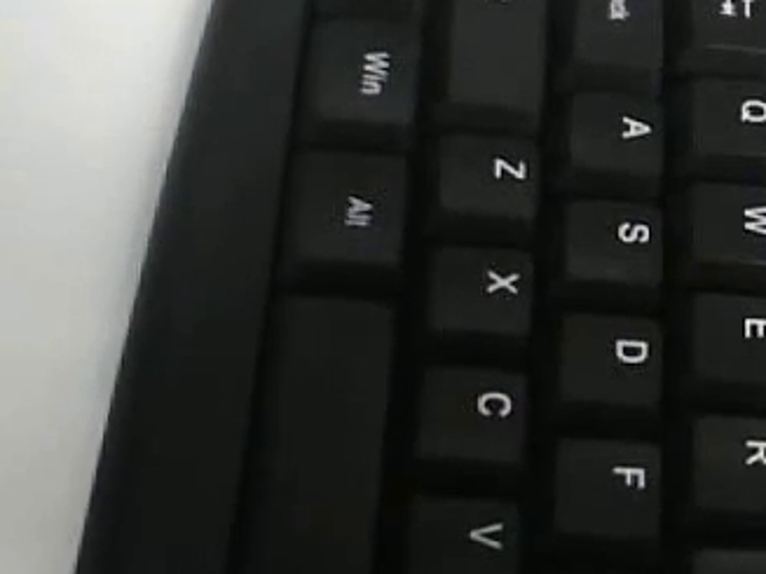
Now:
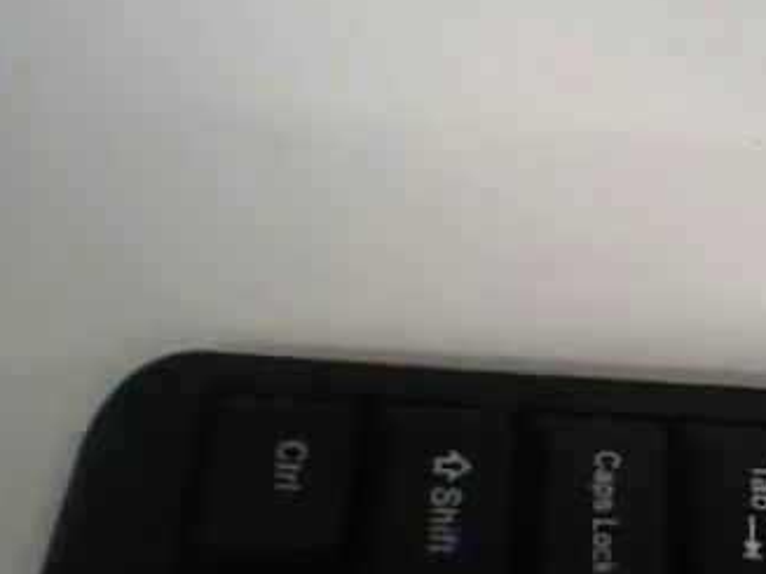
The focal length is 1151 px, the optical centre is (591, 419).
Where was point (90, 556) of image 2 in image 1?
[243, 2]
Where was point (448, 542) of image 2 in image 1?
out of view
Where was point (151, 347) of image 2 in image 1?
out of view
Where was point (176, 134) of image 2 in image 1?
out of view
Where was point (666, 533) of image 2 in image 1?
out of view
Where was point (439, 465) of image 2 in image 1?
out of view
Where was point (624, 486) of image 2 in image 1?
out of view
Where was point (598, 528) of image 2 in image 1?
out of view
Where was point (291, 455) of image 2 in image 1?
out of view
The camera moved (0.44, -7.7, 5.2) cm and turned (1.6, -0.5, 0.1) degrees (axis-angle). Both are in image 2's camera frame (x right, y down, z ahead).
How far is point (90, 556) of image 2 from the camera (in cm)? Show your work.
Same point in image 1: (243, 2)
Lens distortion: small
With the camera's turn undone = (243, 2) rotated by (-1.6, 0.5, -0.1) degrees = (257, 40)
Disparity in y = 40 − 556 = -516 px
Pixels from centre = 40 − 419 = -379 px
Depth = (focal length × move down − pixels from centre × move ahead) / disparity = (1151 × (-7.7) − (-379) × 5.2) / (-516) = (-8862.7 − (-1970.8)) / (-516) = -6891.9 / (-516) = 13.4 cm
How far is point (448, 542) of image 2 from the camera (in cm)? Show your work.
Same point in image 1: out of view, so can't triangulate
Depth by eye ≈ 13.5 cm
